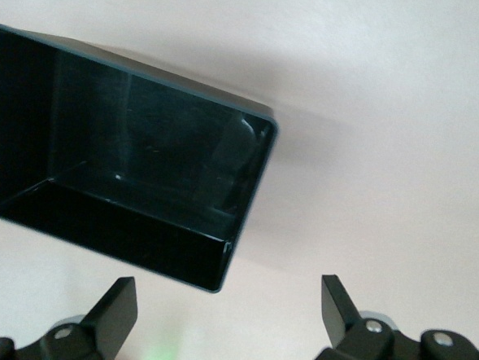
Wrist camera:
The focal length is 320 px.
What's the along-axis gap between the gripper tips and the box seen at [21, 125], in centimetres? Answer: 26.0
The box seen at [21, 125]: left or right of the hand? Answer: left
